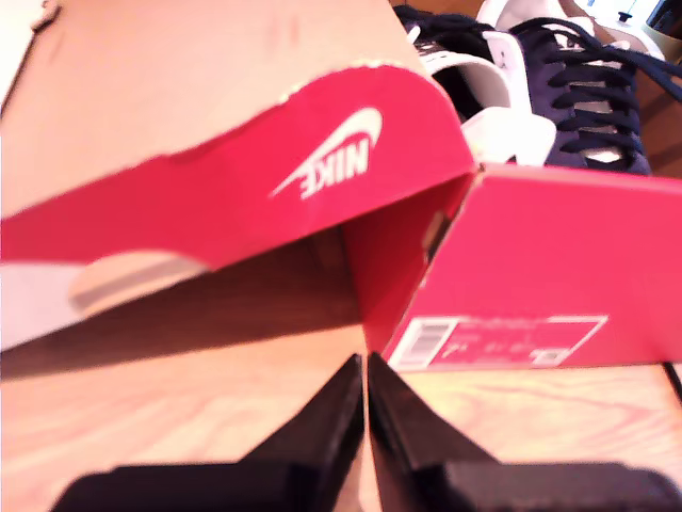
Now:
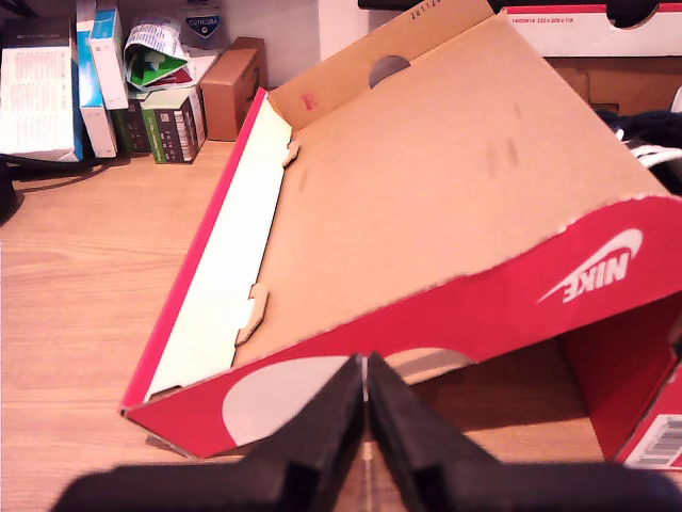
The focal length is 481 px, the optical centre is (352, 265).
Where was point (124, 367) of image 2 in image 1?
out of view
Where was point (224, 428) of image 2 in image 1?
out of view
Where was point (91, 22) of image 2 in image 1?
out of view
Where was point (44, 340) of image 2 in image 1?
out of view
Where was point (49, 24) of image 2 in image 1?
out of view
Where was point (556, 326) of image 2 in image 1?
[299, 227]
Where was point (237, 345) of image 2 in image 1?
out of view
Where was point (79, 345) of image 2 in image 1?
out of view
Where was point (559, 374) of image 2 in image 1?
[340, 283]
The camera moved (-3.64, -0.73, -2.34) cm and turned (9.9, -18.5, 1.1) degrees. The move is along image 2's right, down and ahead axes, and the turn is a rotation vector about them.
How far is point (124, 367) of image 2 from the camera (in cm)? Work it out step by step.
Same point in image 1: out of view, so can't triangulate
Depth ≈ 25.5 cm
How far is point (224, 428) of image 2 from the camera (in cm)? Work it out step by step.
Same point in image 1: out of view, so can't triangulate
Depth ≈ 19.2 cm
